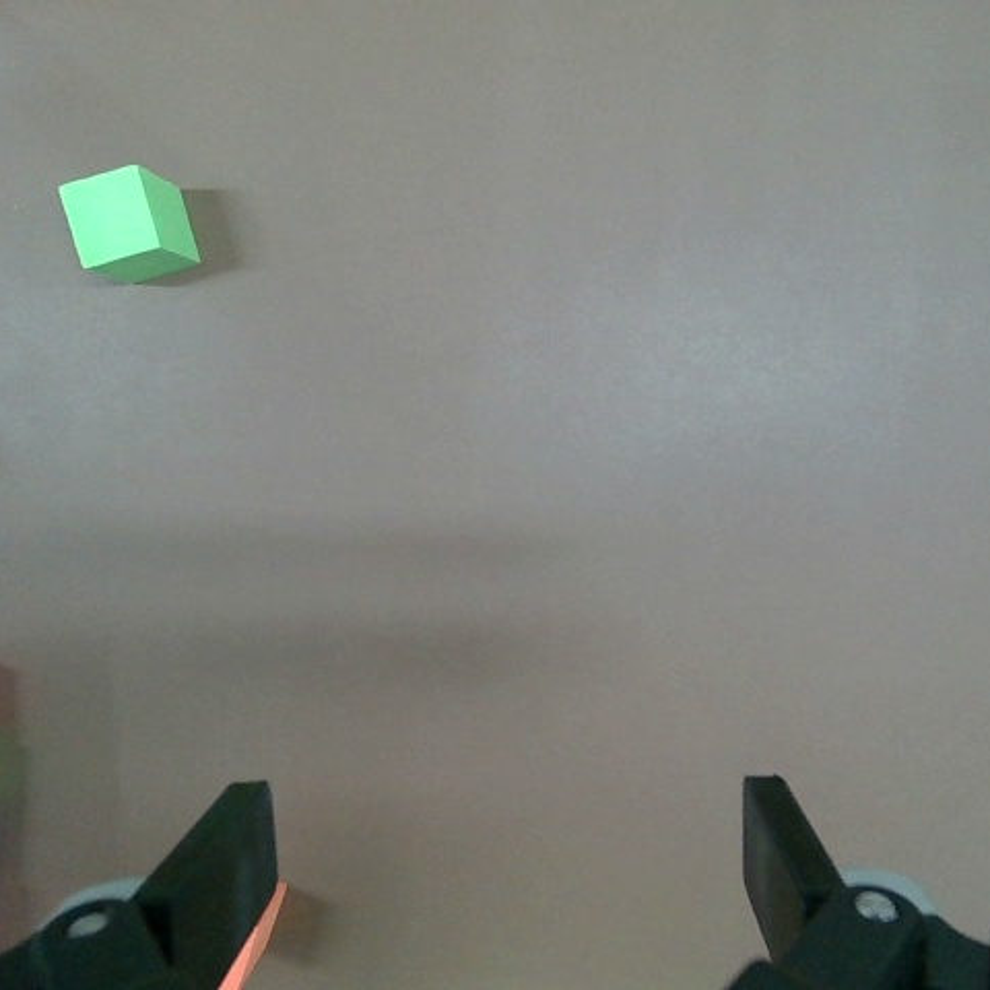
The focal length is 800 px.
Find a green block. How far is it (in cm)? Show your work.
Pixel: (130, 225)
Opposite edges: (113, 169), (145, 278)
Apparent size = sqrt((145 - 113)**2 + (278 - 169)**2) = 114 px
Real size ~ 7.9 cm
Depth = focal length * real size / apparent size = 800 * 7.9 / 114 = 55.4 cm
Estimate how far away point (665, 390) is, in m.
0.62
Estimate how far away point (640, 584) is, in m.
0.63
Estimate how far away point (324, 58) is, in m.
0.61
